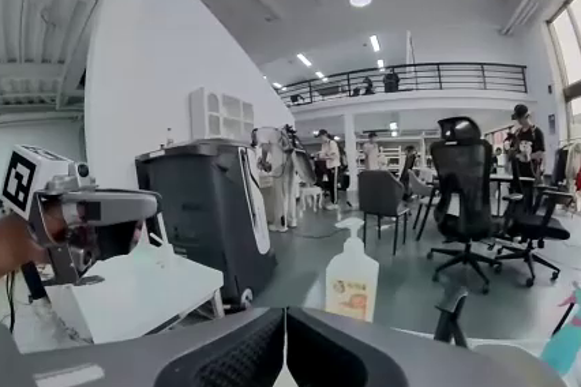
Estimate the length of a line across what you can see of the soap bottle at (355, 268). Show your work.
Real size ≈ 9.6 cm
Endpoints: (328, 266), (378, 271)
Apparent size = √((378 - 328)² + (271 - 266)²) = 50 px
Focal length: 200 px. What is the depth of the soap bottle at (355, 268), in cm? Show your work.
Distance = focal length × real size / apparent size = 200 × 9.6 / 50 = 38.4 cm
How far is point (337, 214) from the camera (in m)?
3.507
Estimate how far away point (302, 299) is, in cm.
134.1
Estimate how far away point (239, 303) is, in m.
1.171
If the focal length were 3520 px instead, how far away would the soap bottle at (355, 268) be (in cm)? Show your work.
Distance = focal length × real size / apparent size = 3520 × 9.6 / 50 = 675.8 cm
